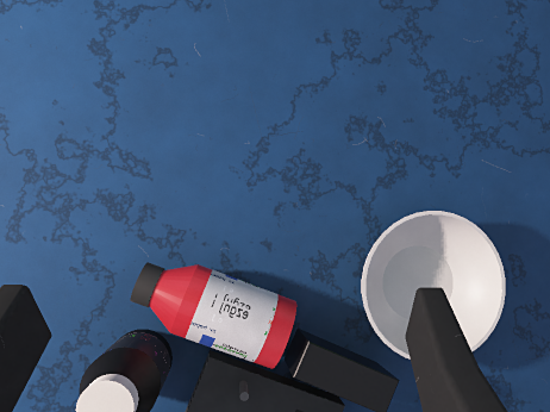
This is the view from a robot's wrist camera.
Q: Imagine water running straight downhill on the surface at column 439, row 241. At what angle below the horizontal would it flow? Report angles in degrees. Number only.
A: 38
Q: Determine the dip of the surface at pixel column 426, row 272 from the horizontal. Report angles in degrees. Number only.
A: 0
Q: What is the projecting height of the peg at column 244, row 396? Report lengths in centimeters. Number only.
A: 3
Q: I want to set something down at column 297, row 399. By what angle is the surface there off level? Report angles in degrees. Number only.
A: 0
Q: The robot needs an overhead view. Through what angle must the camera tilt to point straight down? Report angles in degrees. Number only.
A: 7
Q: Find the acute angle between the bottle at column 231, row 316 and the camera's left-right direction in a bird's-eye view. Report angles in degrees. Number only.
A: 21
